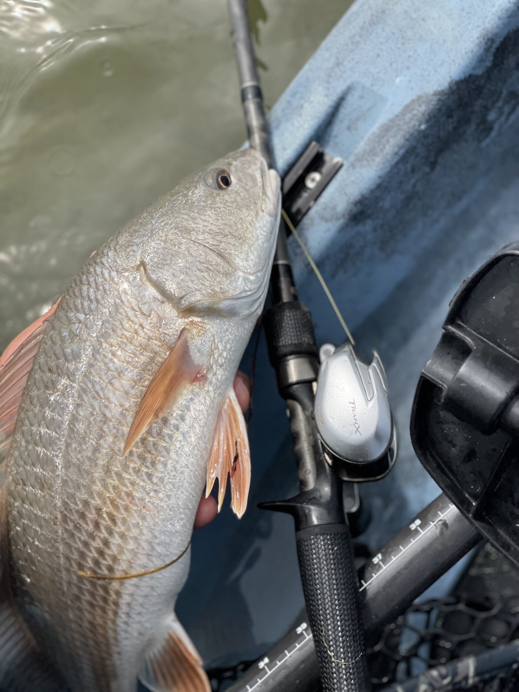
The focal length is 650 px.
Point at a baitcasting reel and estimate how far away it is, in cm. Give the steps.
Pixel: (354, 414)
Endpoints: (340, 346), (367, 480)
Span in pixels = √((367 − 340)² + (480 − 346)²) = 137 px
Real span ≈ 7.4 cm
Distance = focal length × real span / span in pixels = 650 × 7.4 / 137 = 35.1 cm
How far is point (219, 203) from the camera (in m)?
0.401
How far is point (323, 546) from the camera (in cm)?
35.5
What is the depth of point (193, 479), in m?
0.375
